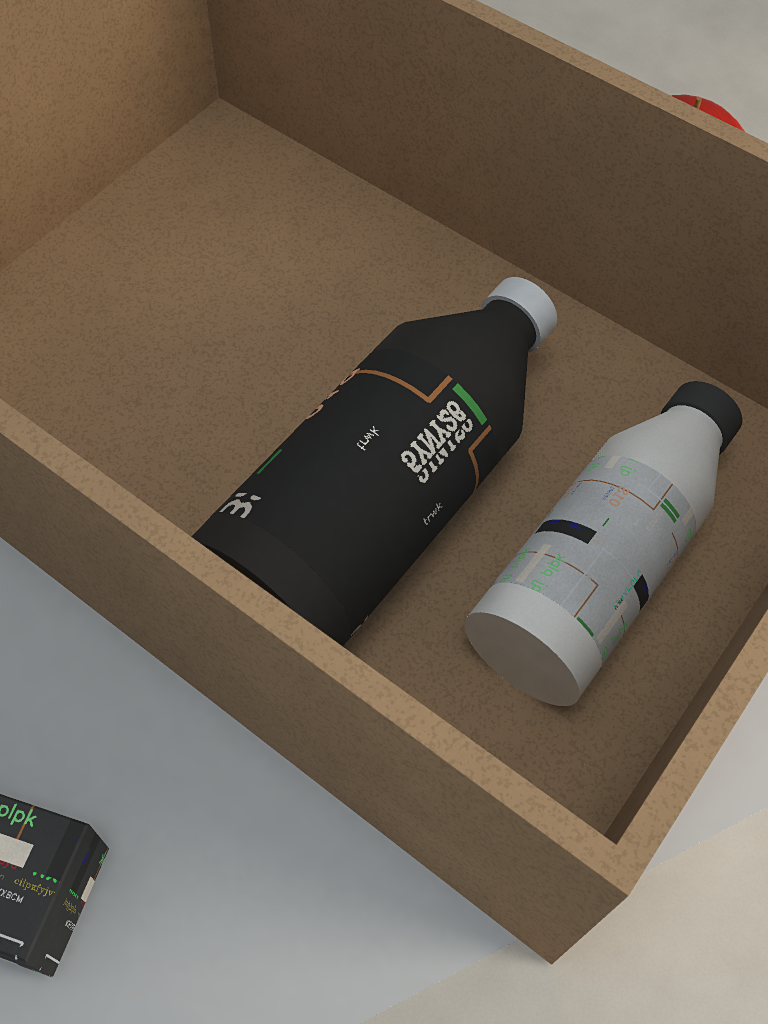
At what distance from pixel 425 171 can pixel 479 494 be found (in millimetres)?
164

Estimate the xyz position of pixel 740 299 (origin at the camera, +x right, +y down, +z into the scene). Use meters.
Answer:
(0.147, -0.087, 0.452)

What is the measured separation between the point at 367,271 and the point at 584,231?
4.10 inches

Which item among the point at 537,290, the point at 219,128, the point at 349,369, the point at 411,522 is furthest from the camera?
the point at 219,128

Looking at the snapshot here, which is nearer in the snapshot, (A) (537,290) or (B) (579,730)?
(B) (579,730)

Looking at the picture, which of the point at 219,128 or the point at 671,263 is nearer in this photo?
the point at 671,263

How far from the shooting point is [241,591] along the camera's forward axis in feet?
1.009

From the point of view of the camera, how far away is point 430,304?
1.681 ft

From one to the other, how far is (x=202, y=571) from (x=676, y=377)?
27.1 cm

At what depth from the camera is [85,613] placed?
0.434 metres

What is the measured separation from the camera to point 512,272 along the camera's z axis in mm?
524

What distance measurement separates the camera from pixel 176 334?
0.500 metres

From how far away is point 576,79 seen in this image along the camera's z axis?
16.75 inches

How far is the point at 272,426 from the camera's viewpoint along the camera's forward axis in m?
0.476

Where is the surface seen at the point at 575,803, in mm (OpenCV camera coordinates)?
(69, 105, 398)

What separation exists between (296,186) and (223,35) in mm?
80

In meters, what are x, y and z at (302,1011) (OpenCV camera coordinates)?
(-0.027, 0.165, 0.364)

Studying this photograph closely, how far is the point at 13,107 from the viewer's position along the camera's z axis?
0.468 meters

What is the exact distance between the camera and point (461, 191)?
0.512 meters

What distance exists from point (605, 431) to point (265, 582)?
187 mm

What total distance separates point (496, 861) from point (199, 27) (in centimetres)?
41.8

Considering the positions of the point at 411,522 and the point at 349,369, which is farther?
the point at 349,369

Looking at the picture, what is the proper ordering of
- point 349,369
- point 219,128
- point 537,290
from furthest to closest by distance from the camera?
point 219,128 > point 349,369 > point 537,290
